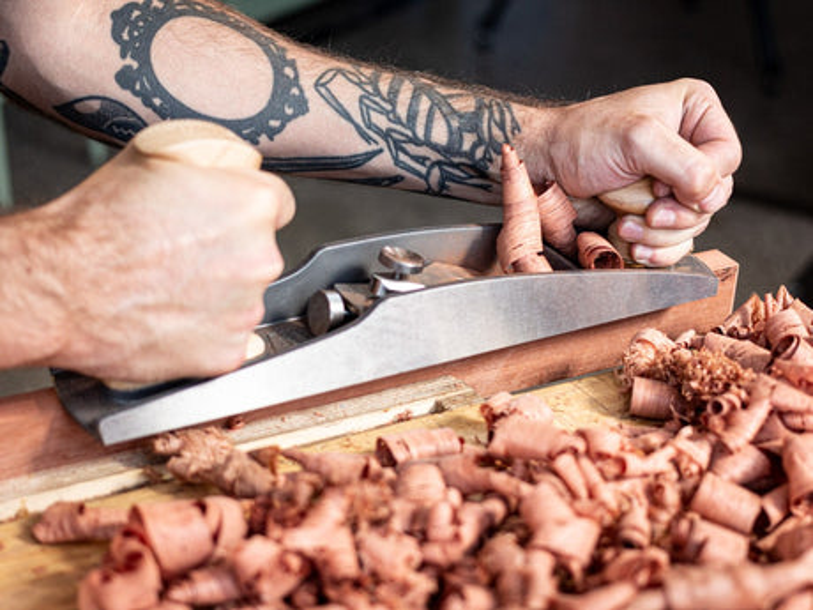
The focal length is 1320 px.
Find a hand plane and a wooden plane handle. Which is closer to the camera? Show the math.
Hand plane: at (387, 326), depth ≈ 69.4 cm
Wooden plane handle: at (197, 154), depth ≈ 62.8 cm
Depths: 62.8 < 69.4
Answer: wooden plane handle
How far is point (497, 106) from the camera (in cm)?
89.7
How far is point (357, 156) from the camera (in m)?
0.88
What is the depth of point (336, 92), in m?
0.87
